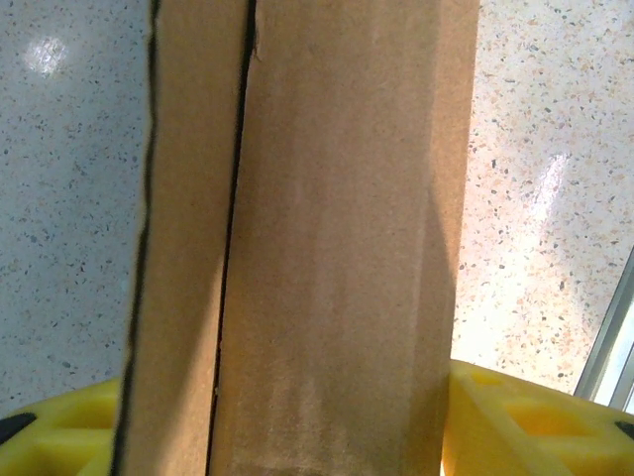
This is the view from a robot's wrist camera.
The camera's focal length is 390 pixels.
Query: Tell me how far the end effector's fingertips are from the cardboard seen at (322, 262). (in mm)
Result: approximately 35 mm
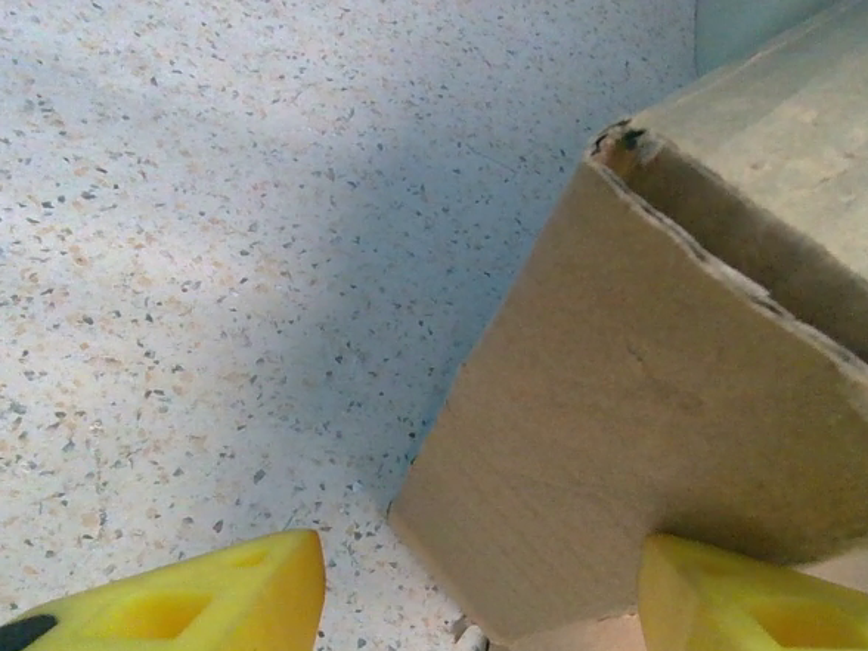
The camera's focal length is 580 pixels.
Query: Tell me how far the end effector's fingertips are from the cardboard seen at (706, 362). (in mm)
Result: approximately 50 mm
